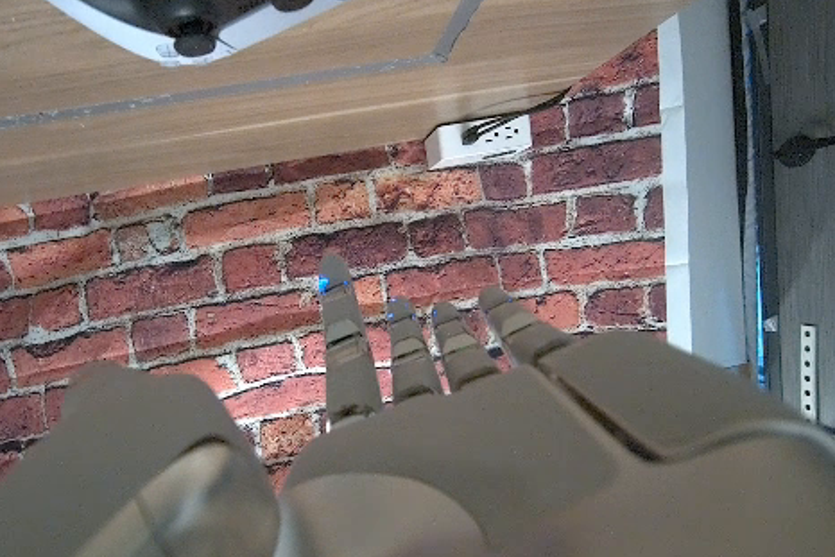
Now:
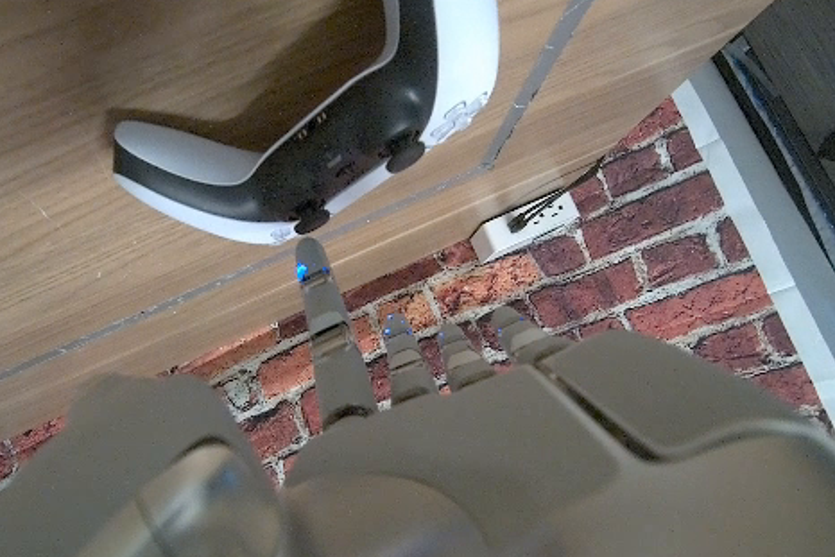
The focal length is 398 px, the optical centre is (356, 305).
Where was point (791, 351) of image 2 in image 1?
[662, 319]
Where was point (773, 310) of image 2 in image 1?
[662, 281]
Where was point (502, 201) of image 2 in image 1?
[463, 106]
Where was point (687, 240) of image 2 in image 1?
[618, 198]
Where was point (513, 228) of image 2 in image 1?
[465, 139]
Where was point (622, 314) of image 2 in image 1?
[542, 252]
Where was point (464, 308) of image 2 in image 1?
[401, 209]
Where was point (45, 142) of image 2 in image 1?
out of view
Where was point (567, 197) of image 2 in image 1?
[524, 122]
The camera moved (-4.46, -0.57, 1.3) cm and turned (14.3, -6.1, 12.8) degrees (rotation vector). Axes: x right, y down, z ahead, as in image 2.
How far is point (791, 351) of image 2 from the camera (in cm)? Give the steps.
Match in image 1: (662, 319)
Lens distortion: small
Without the rotation = (662, 319) rotated by (-14.3, 6.1, -12.8) degrees = (749, 344)
Shift in x = 749 - 791 = -42 px
Pixels from centre = 749 - 356 = 393 px
Depth = (focal length * move right - pixels from centre * move ahead) / shift = (398 * (-4.46) - 393 * 1.3) / (-42) = (-1775.08 - 510.9) / (-42) = -2285.98 / (-42) = 54.4 cm
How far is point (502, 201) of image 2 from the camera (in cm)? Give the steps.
Match in image 1: (463, 106)
Lens distortion: small, but non-square pixels can throw off triangulation
Estimated depth: about 52.0 cm
